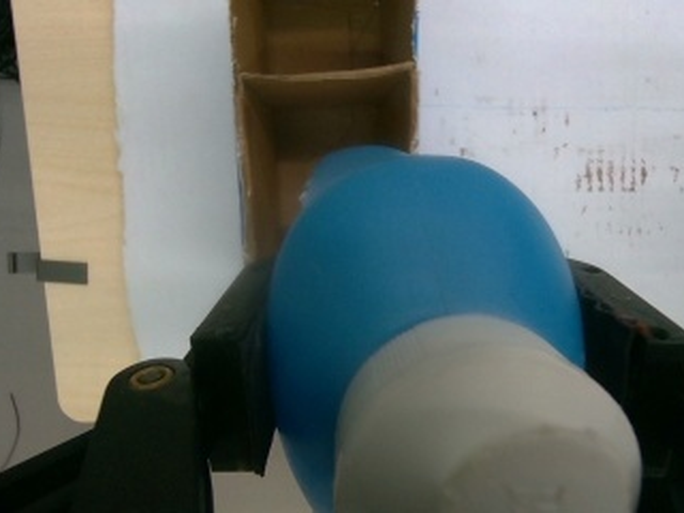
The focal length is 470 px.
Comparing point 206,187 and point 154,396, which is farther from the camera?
point 206,187

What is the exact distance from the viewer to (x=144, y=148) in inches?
16.79

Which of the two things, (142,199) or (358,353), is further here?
(142,199)

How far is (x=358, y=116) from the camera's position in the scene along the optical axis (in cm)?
41.2

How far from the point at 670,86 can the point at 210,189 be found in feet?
1.446

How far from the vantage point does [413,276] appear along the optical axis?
0.069m

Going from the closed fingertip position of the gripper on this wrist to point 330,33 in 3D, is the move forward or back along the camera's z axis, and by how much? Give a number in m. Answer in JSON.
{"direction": "forward", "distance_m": 0.291}

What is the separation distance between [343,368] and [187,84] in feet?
1.337

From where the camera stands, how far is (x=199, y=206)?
1.429ft

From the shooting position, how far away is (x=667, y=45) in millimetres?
409

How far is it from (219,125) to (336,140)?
105 millimetres

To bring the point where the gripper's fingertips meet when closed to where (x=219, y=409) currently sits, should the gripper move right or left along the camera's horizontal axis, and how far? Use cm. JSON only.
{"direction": "left", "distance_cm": 3.7}

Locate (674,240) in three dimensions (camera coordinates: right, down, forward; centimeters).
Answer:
(33.2, -1.6, 43.9)

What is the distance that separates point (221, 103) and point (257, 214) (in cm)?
18.6

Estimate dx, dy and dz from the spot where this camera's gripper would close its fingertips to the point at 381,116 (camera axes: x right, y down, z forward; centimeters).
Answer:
(1.6, -12.5, 27.5)

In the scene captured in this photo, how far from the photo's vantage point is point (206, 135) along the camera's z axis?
0.423 meters

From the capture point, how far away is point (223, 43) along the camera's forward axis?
1.343 feet

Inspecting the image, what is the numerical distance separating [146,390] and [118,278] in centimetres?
42.5

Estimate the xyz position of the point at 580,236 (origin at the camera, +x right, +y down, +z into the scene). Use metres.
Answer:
(0.232, -0.020, 0.436)

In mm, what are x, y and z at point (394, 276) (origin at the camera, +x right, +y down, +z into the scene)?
(8, 3, 70)

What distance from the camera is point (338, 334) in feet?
0.231

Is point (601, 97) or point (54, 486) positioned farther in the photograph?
point (601, 97)

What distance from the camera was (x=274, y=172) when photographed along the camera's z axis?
39.5 cm

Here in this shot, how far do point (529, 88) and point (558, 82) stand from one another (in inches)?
1.14

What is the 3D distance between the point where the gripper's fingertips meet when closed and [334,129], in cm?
32.6
